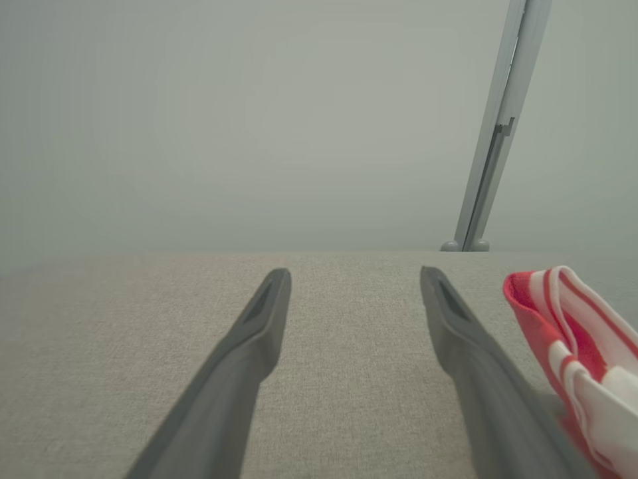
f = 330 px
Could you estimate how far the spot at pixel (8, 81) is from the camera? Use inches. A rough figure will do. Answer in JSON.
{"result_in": 21}
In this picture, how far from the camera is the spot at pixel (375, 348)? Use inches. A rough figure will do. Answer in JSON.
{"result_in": 10}
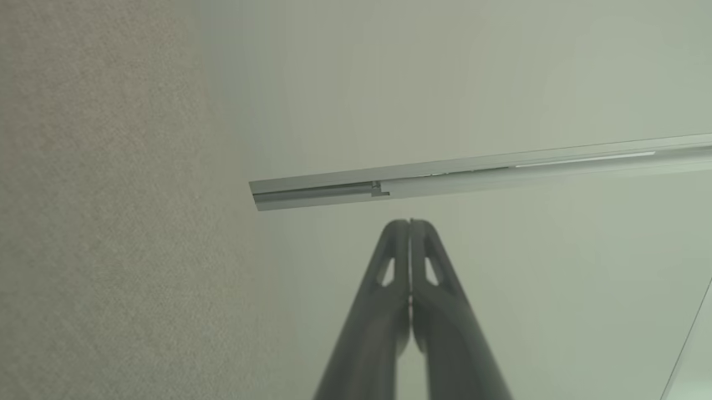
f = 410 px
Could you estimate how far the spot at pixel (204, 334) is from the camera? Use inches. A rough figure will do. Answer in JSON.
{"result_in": 12}
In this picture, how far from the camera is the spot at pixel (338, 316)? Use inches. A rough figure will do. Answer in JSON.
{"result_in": 38}
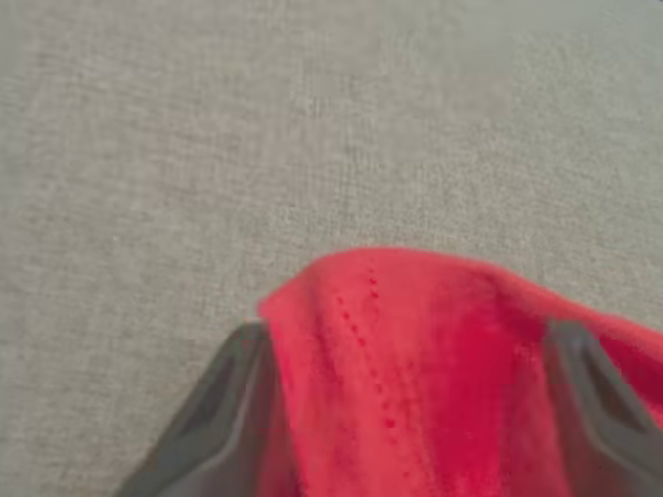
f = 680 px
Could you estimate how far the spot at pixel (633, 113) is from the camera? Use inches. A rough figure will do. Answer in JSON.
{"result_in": 9}
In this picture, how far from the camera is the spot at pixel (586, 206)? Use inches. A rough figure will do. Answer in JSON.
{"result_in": 8}
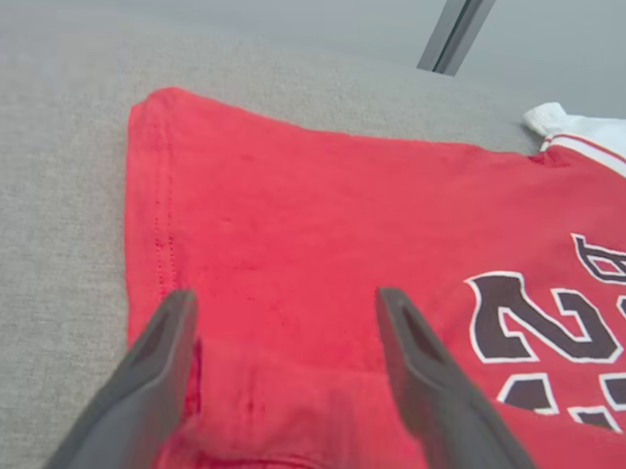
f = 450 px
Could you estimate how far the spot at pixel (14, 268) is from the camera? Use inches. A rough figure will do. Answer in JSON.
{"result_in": 6}
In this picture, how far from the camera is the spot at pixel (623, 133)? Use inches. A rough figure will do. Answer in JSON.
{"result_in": 13}
